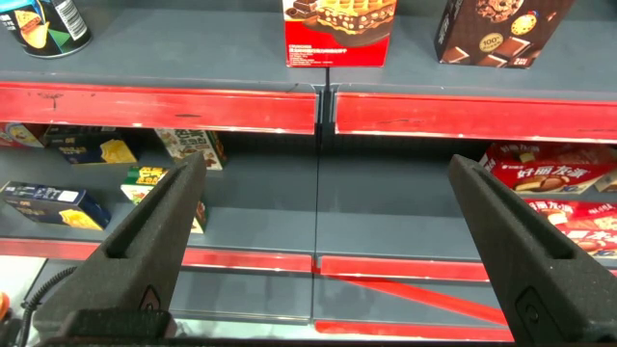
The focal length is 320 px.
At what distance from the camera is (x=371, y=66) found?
327mm

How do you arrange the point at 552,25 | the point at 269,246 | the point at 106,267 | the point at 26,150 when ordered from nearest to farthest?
the point at 106,267 → the point at 552,25 → the point at 269,246 → the point at 26,150

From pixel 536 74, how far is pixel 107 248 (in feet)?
1.281

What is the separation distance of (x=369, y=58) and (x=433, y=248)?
41.5cm

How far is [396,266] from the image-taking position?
59.2 cm

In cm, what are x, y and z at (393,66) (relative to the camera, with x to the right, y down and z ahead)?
(8.9, -10.9, 32.6)

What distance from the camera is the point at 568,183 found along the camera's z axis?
2.148ft

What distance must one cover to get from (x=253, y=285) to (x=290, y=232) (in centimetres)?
40.1

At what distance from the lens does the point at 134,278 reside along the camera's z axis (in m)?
0.071

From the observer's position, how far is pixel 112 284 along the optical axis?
69 mm

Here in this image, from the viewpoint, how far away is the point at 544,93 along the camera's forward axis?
0.305m

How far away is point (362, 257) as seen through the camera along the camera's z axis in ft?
1.895

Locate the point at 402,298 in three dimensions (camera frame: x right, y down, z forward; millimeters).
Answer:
(270, 363, 894)

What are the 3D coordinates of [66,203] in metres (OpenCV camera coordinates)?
(-0.452, 0.060, 0.578)

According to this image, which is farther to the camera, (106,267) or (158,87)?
(158,87)

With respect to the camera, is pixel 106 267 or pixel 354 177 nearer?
pixel 106 267

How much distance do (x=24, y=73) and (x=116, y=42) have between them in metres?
0.092

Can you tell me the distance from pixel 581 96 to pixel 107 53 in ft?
1.598

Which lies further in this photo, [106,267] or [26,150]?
[26,150]

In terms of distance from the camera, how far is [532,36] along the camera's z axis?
304 mm

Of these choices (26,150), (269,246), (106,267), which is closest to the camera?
(106,267)

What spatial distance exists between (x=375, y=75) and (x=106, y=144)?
649 mm

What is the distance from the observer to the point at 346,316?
871 millimetres
